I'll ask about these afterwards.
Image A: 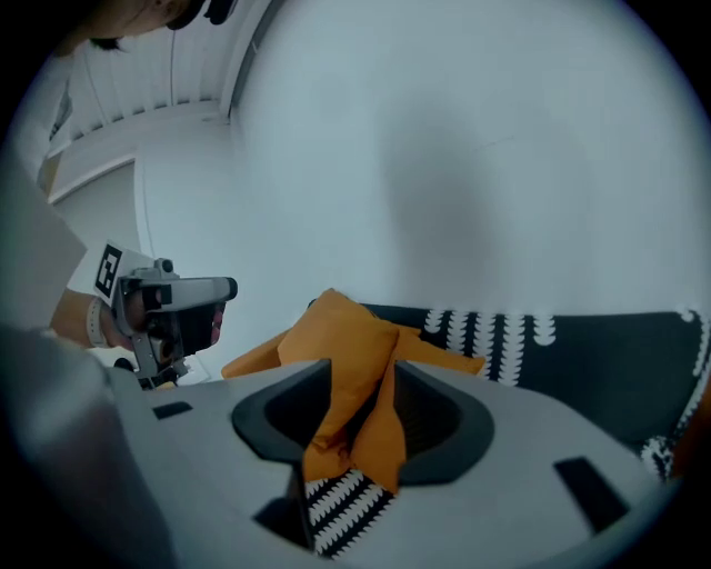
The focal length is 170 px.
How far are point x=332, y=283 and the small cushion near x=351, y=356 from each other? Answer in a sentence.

Going straight from point x=332, y=283 to the small cushion near x=351, y=356 covers 46.3 centimetres.

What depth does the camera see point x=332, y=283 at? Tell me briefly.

The depth of point x=332, y=283 is 80.0 centimetres.

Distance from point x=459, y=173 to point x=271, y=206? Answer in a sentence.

The direct distance between point x=271, y=206 and point x=459, y=173 works out to 114.7 centimetres.

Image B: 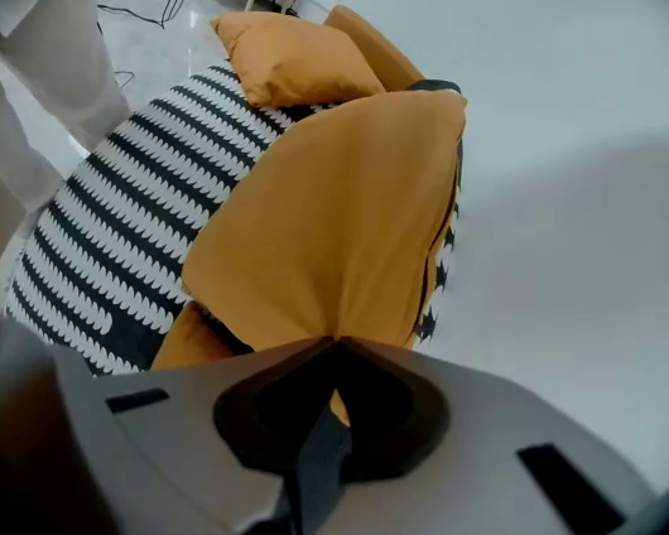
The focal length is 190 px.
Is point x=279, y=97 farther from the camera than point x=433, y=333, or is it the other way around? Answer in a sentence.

As for point x=279, y=97 and point x=433, y=333, the farther away is point x=279, y=97.

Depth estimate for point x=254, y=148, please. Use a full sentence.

The distance from the camera to point x=254, y=148 comes out to 35.0 centimetres.

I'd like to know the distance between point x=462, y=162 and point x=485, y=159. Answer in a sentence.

The real-world distance between point x=462, y=162 and point x=485, y=159 is approximately 5.5 centimetres.

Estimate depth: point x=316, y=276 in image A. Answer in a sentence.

Along the camera's viewing axis, point x=316, y=276 in image A is 89.3 centimetres out.

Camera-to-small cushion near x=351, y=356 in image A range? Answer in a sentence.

The z-distance from the camera to the small cushion near x=351, y=356 in image A is 38.2 centimetres.

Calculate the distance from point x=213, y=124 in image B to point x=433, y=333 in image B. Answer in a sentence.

The Euclidean distance from point x=213, y=124 in image B to point x=433, y=333 in image B measures 54.6 centimetres.

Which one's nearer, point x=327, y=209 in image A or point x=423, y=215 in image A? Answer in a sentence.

Of point x=327, y=209 in image A and point x=423, y=215 in image A, the camera is closer to point x=423, y=215 in image A.

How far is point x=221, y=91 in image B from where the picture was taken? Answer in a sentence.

Point x=221, y=91 in image B is at a depth of 30.5 centimetres.

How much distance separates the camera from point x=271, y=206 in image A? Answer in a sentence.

The distance between the lens and point x=271, y=206 in image A is 103.3 centimetres.

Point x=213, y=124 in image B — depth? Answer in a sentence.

Judging by eye, point x=213, y=124 in image B is 30.7 centimetres from the camera.

